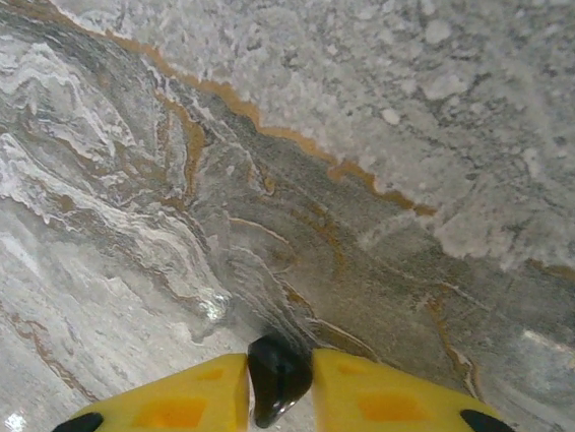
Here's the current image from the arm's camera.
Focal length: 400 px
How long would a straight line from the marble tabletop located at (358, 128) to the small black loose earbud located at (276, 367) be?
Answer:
5.4 cm
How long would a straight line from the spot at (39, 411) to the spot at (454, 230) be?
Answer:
19.6 cm
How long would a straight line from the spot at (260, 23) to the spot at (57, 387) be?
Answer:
16.2 cm
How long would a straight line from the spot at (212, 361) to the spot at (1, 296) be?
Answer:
10.8 cm
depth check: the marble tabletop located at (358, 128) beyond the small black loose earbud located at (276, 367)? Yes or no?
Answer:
no
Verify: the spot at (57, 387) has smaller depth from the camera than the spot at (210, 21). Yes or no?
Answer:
no
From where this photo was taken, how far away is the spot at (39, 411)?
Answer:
17.4 cm
